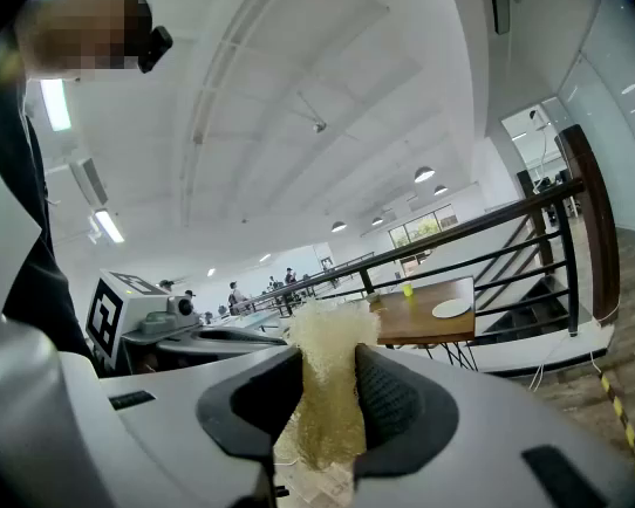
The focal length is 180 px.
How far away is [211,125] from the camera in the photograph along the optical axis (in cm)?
223.7

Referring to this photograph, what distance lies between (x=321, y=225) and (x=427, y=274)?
16.194 ft

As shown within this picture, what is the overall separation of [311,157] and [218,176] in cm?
204.7

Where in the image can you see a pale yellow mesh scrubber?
[322, 344]

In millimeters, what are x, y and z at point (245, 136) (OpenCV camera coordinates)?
(-1283, -2074, 2713)

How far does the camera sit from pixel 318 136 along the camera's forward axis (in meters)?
3.299

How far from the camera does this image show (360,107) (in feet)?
9.285

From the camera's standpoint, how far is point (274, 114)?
252.7cm

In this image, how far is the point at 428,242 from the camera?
1032 mm

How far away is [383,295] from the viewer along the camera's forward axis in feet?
3.961

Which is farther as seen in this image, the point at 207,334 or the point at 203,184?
the point at 203,184

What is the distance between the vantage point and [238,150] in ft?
9.606

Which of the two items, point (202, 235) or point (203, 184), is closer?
point (203, 184)

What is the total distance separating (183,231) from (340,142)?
4498mm

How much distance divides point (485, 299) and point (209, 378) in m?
3.100

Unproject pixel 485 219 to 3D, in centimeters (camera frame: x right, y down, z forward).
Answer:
(95.8, -20.8, 76.8)

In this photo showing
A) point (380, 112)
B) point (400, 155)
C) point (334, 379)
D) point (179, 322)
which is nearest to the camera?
point (334, 379)

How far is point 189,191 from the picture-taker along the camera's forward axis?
3.082 metres
